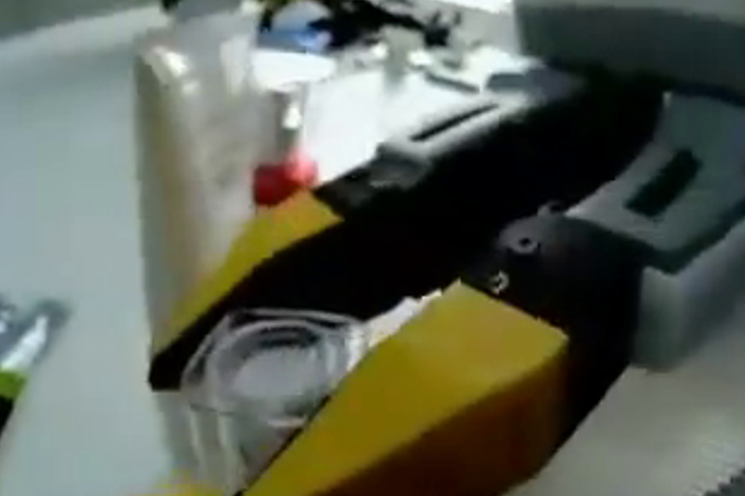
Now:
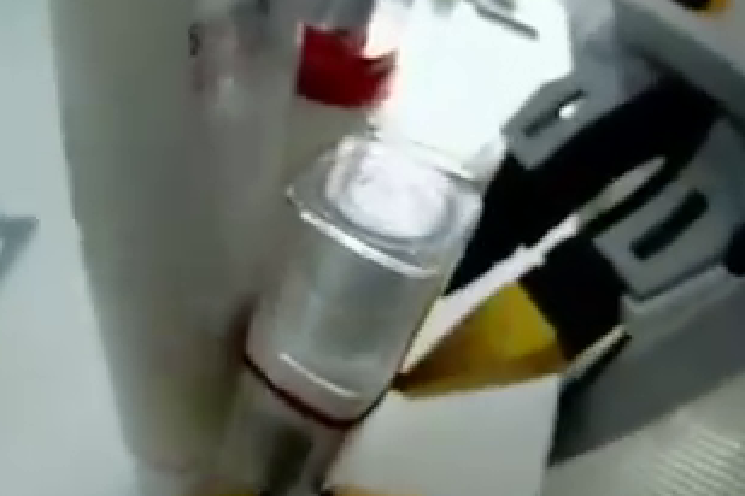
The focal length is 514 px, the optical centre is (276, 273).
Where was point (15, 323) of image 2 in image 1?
[69, 376]
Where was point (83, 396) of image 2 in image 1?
[128, 421]
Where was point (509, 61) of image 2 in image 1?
hidden
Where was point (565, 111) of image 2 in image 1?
moved
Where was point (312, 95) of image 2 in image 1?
[266, 200]
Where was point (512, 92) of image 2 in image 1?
hidden
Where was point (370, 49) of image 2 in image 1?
[297, 167]
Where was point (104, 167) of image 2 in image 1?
[169, 249]
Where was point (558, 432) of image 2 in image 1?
hidden
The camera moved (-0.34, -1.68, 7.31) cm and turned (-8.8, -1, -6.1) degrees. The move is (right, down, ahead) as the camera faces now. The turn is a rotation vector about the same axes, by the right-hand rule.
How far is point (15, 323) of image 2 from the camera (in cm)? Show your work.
Match in image 1: (69, 376)
Lens distortion: too large to triangulate
Depth ≈ 18.9 cm
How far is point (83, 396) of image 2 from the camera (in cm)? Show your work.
Match in image 1: (128, 421)
Lens distortion: too large to triangulate
Depth ≈ 17.3 cm
